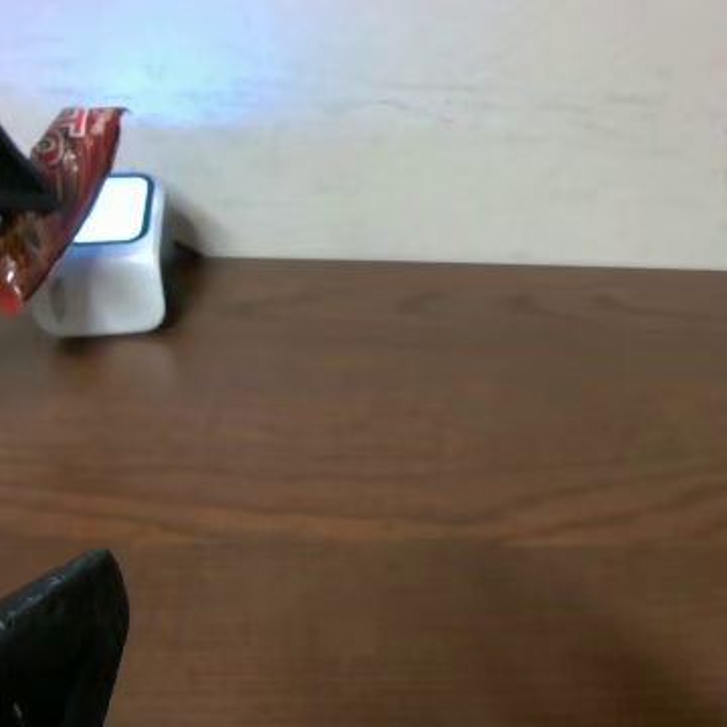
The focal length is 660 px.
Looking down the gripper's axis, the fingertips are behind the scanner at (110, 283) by 36.3 centimeters.
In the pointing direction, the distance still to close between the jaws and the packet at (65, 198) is 33.8 centimeters.
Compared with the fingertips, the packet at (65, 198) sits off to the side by 24.1 centimeters left.
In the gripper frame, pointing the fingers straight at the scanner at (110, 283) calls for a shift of 23.7 centimeters left and 6.9 centimeters down.
